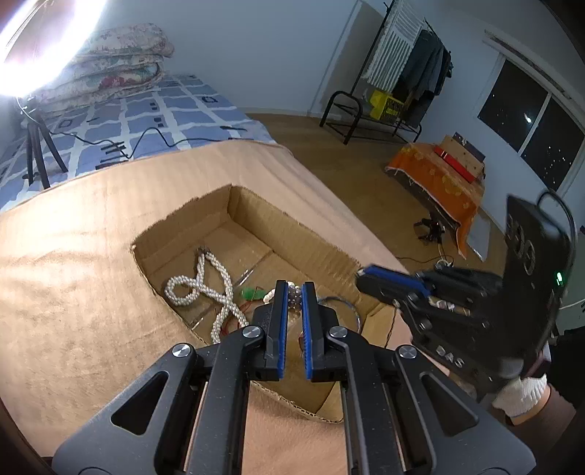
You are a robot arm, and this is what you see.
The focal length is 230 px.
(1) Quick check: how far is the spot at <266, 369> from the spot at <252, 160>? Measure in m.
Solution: around 0.45 meters
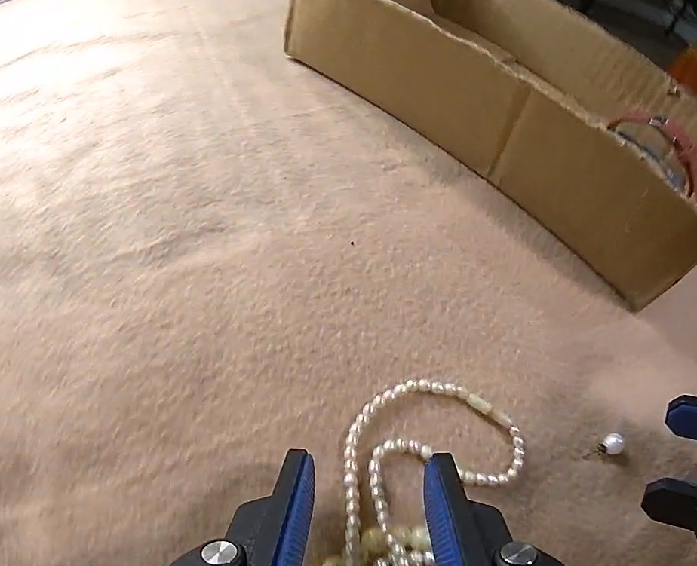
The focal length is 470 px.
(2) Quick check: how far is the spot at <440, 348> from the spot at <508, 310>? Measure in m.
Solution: around 0.04 meters
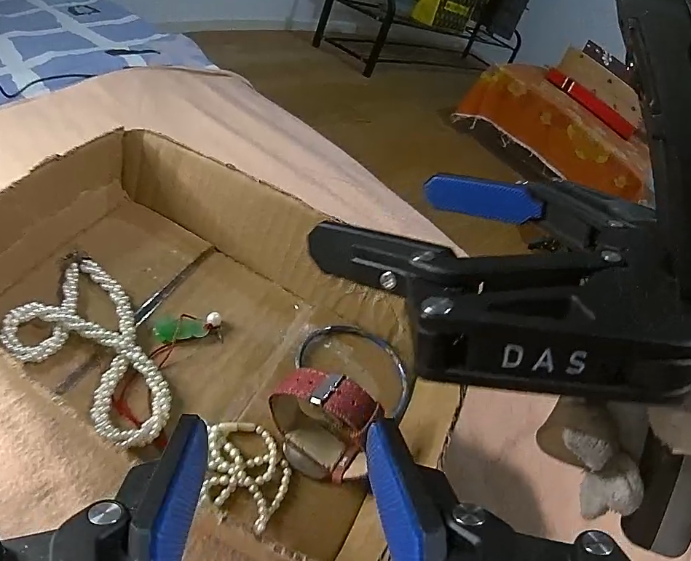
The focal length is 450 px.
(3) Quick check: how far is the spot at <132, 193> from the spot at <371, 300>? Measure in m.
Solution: around 0.19 meters
